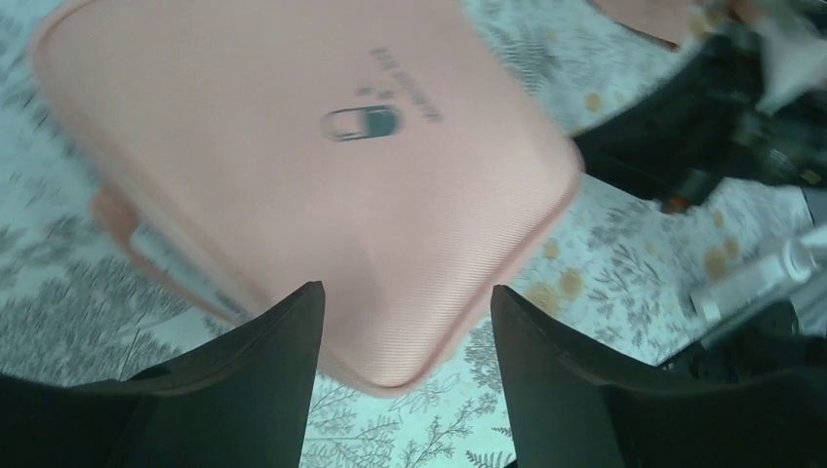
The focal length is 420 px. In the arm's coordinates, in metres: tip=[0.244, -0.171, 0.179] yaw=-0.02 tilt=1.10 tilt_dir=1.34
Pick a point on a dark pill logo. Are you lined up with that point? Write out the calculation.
Dark pill logo: pixel (351, 124)
Going straight down, the gripper lands at: (359, 298)
Error right in the picture: about -0.009 m
Error up in the picture: about 0.090 m
Picture right, in the arm's axes = (cos(yaw), sin(yaw)) = (cos(-0.02), sin(-0.02)) = (1.000, -0.020)
Picture up, in the arm's axes = (-sin(yaw), cos(yaw)) = (0.020, 1.000)
Move = error right * picture right + error up * picture up = -0.009 * (1.000, -0.020) + 0.090 * (0.020, 1.000) = (-0.007, 0.090) m
New position = tip + move = (0.244, -0.171) + (-0.007, 0.090) = (0.237, -0.081) m
Length of the move = sqrt((-0.007)^2 + 0.090^2) = 0.090 m
Lined up (within 0.02 m)? 0.090 >= 0.02, so no
